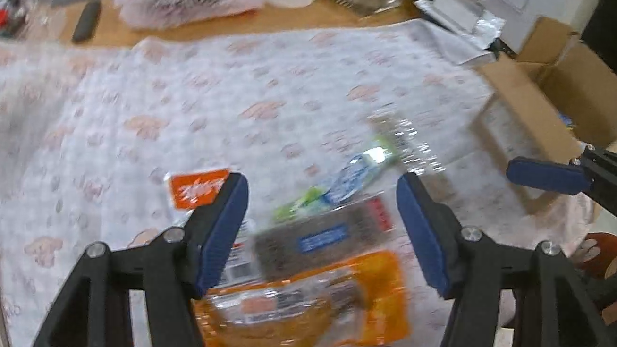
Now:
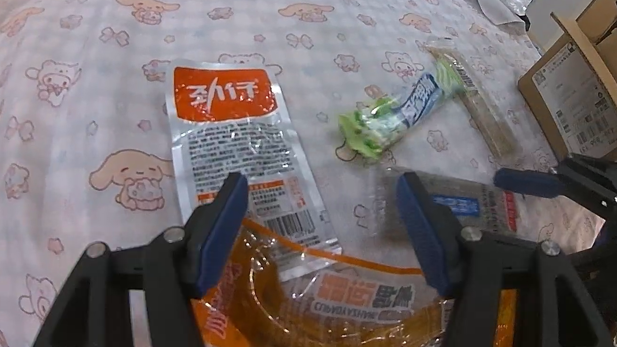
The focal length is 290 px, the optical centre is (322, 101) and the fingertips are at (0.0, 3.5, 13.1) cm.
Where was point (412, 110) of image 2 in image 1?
[339, 193]
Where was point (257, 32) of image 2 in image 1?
[224, 136]
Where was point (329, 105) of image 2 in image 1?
[275, 188]
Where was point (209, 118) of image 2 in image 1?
[195, 206]
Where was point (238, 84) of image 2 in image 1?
[212, 181]
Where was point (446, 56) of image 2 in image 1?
[387, 122]
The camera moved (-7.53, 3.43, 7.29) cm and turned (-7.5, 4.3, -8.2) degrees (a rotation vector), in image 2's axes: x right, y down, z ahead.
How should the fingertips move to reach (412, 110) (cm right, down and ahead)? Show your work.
Match in image 1: (339, 193)
Lens distortion: small
Corrected for the turn = (339, 193) rotated by (7.5, -4.3, 8.2) degrees = (307, 153)
Disparity in x = 307 - 412 = -105 px
Pixels from centre = 307 - 322 = -15 px
Depth = (focal length · move right - pixels from centre · move ahead) / disparity = (290 · (-7.53) - (-15) · 7.29) / (-105) = (-2183.7 - (-109.35)) / (-105) = -2074.35 / (-105) = 19.8 cm
Right of the camera ≈ 6.3 cm
Down from the camera ≈ 0.6 cm
From the fingertips = (right, down, depth) - fingertips = (6.3, 0.6, 19.8) - (0.0, 3.5, 13.1) = (6.3, -2.9, 6.7) cm
Between the fingers? no
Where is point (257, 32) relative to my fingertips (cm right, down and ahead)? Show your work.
Match in image 1: (224, 136)
Lens distortion: too large to triangulate
Depth ≈ 20.4 cm
Right of the camera ≈ -4.8 cm
Down from the camera ≈ -5.1 cm
From the fingertips = (right, down, depth) - fingertips = (-4.8, -5.1, 20.4) - (0.0, 3.5, 13.1) = (-4.8, -8.6, 7.3) cm
Between the fingers? no
